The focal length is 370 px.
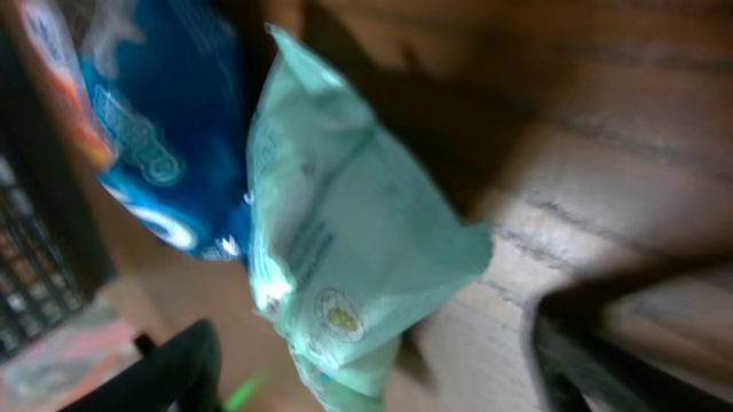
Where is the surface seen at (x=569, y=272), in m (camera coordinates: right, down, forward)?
(0.045, 0.015, 0.081)

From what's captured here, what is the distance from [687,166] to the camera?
0.197ft

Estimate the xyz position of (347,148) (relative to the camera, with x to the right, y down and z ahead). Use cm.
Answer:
(-0.4, -1.3, 8.7)

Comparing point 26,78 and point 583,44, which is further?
point 26,78

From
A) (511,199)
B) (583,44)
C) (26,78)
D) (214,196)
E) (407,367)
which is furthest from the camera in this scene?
(26,78)

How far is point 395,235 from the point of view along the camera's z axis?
8.1 cm

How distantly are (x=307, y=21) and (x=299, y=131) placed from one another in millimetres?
33

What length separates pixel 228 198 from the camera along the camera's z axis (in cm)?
11.5

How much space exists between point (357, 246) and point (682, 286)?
0.06 meters

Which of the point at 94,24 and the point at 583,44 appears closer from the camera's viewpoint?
the point at 583,44

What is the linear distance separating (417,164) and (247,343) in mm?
211

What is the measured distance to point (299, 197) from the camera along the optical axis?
0.280 ft

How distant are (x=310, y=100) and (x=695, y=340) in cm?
9.4

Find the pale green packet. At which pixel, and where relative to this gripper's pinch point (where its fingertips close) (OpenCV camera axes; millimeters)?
(343, 252), offset (-4, -24, -12)

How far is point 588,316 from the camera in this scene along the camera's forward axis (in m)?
0.08

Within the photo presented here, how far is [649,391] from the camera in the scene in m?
0.06

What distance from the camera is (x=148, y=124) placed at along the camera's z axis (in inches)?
3.88

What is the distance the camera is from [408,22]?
3.16 inches
